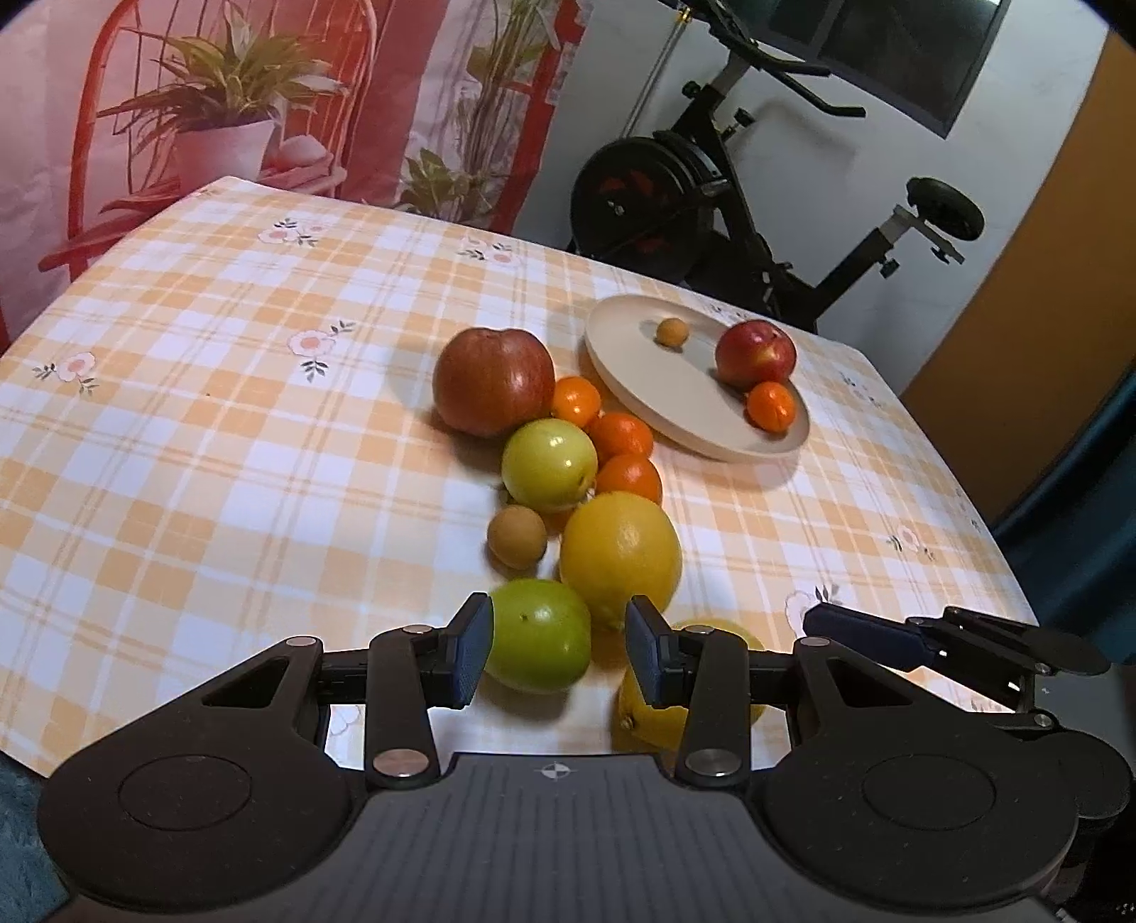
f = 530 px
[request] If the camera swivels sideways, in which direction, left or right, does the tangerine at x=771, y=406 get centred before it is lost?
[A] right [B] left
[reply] A
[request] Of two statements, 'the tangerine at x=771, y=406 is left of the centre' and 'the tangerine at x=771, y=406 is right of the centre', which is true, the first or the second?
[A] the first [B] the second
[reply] B
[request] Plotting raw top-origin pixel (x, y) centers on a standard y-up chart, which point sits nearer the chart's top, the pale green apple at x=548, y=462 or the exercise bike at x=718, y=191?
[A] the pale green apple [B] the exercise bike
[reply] A
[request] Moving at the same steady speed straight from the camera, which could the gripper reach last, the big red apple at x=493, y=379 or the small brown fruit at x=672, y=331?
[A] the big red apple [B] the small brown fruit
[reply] B
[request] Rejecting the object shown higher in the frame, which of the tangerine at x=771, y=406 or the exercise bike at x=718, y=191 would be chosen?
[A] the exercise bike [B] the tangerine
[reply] B
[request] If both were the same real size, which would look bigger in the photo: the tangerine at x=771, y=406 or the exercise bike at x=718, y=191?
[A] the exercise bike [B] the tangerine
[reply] B
